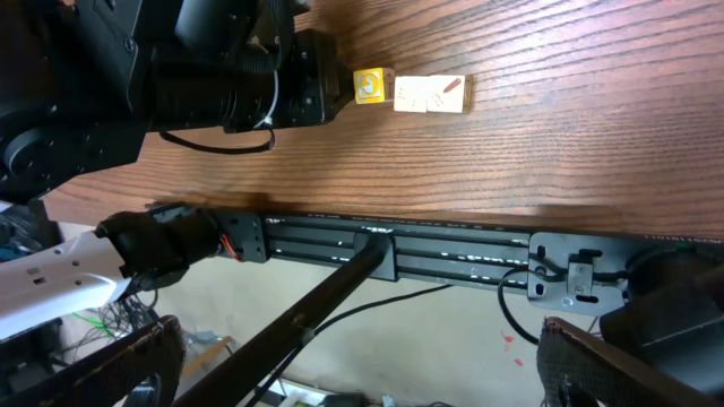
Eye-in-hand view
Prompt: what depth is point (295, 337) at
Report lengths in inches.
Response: 10.0

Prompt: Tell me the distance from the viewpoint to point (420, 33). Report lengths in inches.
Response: 13.1

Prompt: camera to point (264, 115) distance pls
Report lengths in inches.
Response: 10.3

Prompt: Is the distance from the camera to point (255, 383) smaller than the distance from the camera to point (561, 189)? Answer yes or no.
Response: Yes.

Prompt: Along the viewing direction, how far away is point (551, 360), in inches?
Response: 3.5

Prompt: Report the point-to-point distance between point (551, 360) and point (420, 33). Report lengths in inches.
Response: 12.2

